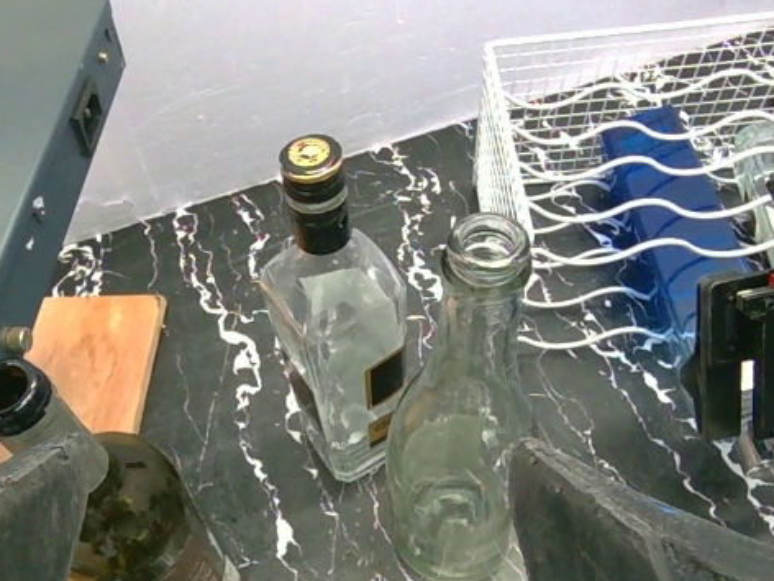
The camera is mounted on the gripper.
hand lateral shift for the bottle seen at column 332, row 281 (centimeters) = right 1.5
distance from camera to the gold label seen at column 307, row 153 (centimeters) = 31.3
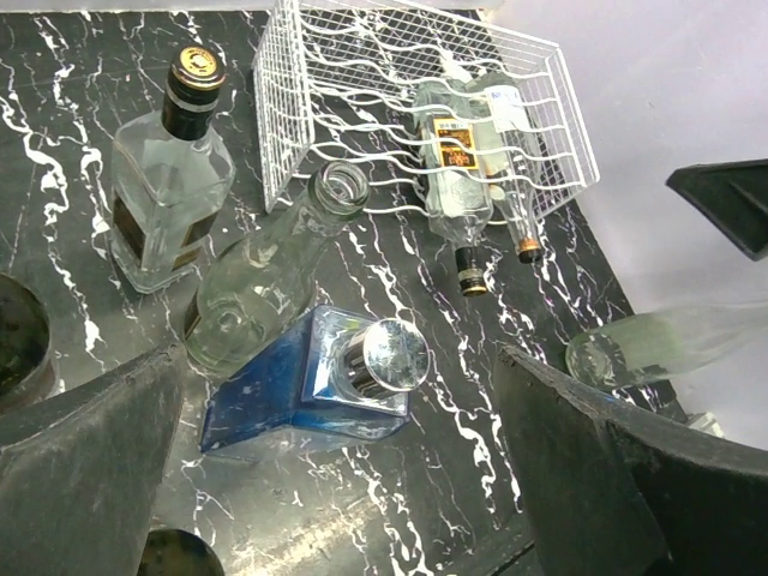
hand lateral shift for the gold label seen at column 197, row 60 (centimeters) = left 7.7
distance from camera to the bottle seen at column 173, row 167 (centimeters) = 32.9
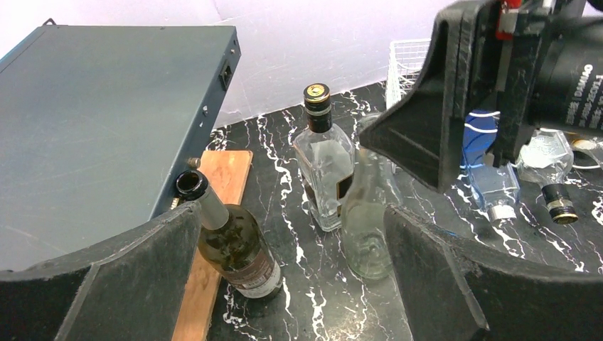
hand lateral shift for the bottle seen at column 323, row 145 (centimeters) = right 3.5
distance from camera to the bottle seen at column 323, row 145 (centimeters) = 37.6
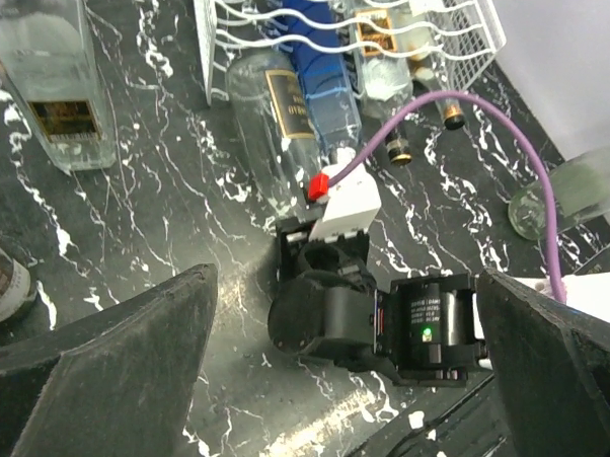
hand lateral shift for the bottle seen at column 32, row 24 (centimeters) = left 22.2
distance from camera to the bottle seen at column 32, row 24 (centimeters) = 30.4
